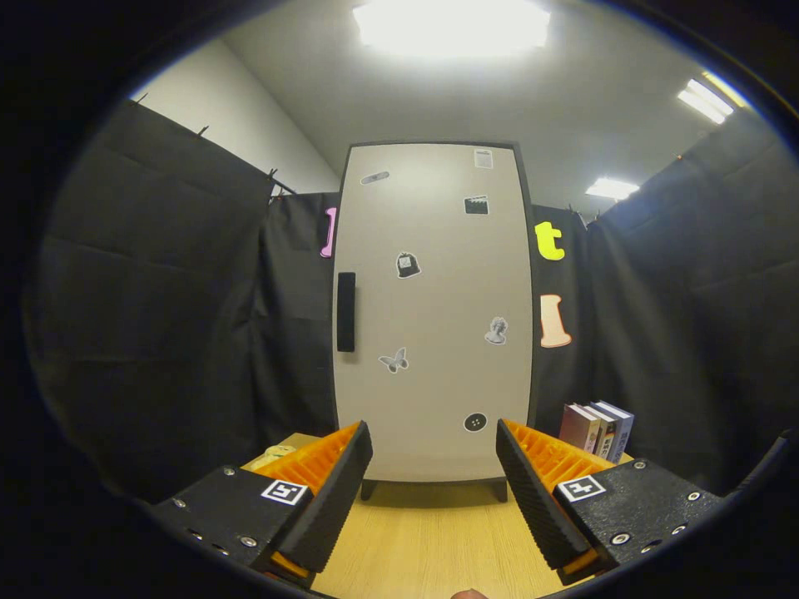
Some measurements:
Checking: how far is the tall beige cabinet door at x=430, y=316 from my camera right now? 45.8cm
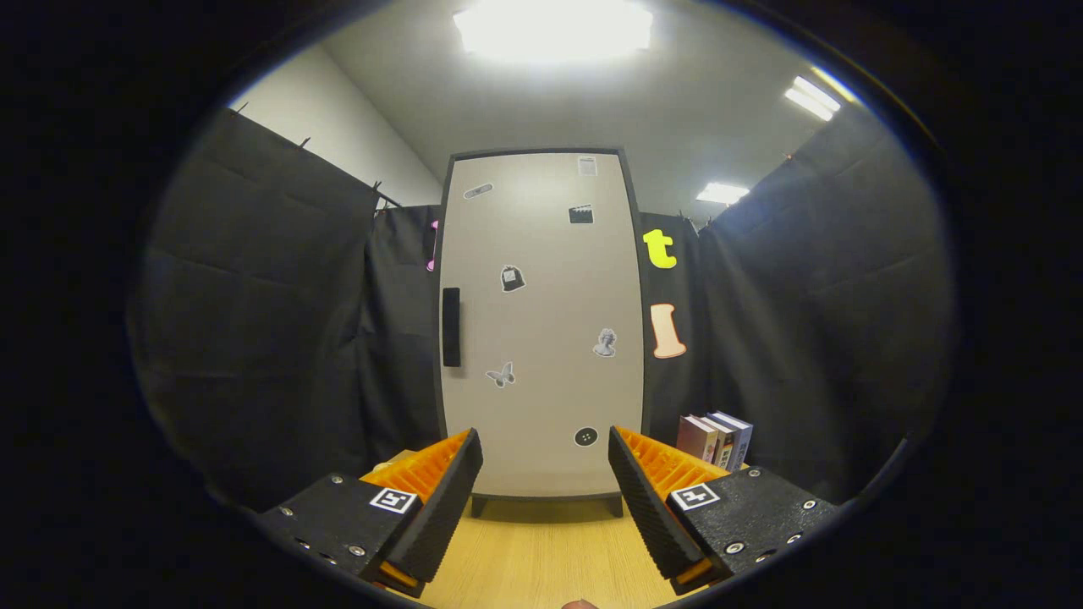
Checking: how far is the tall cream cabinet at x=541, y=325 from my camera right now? 46.2cm
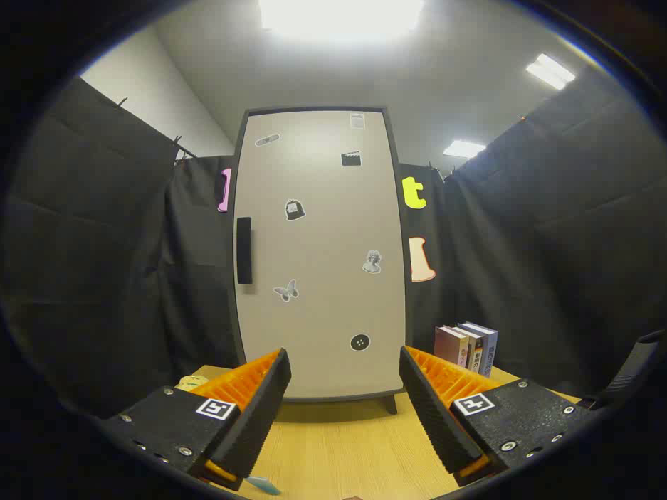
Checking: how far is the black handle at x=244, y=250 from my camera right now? 38.4cm
